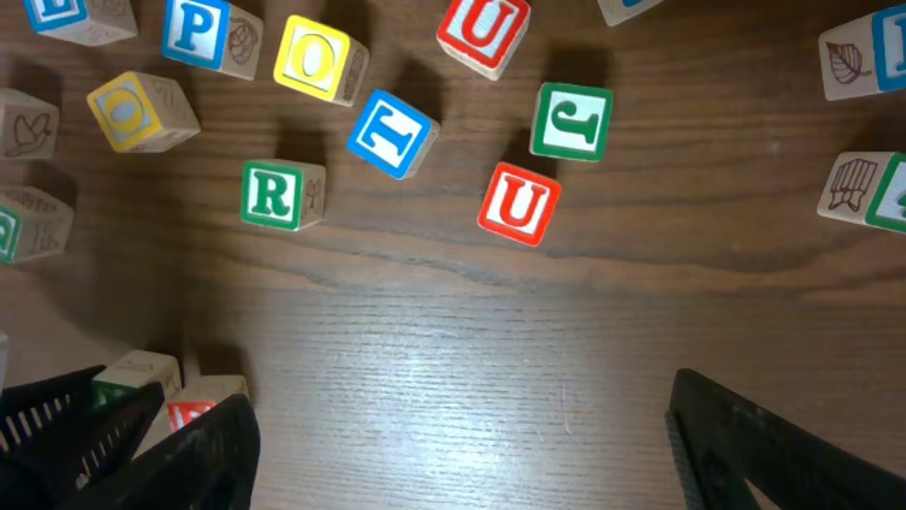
If you scanned the image starting at its right edge, which would you reach last, the green-lettered cube at pixel column 574, row 106 or the light-wood cube at pixel column 36, row 217?
The light-wood cube
From the camera's view, which side of the green-lettered cube at pixel column 574, row 106, right or left, is nearer to the gripper?
Left
If a loop walks image rows from top to bottom, which of the light-wood cube at pixel column 36, row 217 or the green-lettered cube at pixel column 574, row 106 does it hit first?
The green-lettered cube
If the photo were a map with north at the top, would the light-wood cube at pixel column 36, row 217 be north of the green-lettered cube at pixel column 574, row 106?
No
Suppose someone pokes the light-wood cube at pixel column 36, row 217 so it slides left in the picture; does it go away from the centre or toward the centre of the frame?
Away from the centre
